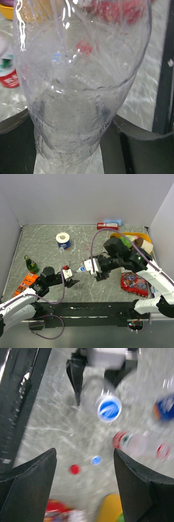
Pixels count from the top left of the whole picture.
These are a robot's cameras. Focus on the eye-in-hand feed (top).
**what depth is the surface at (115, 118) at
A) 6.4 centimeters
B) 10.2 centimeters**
B)

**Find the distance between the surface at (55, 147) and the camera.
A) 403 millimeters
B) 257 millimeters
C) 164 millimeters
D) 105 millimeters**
D)

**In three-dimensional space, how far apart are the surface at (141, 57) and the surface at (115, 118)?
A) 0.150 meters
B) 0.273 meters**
B)

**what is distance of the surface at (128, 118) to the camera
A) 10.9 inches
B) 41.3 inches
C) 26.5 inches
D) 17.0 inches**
A)

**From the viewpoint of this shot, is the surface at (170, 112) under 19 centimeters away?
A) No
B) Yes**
A)

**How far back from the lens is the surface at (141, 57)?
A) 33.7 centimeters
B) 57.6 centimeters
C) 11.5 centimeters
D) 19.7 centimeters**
A)

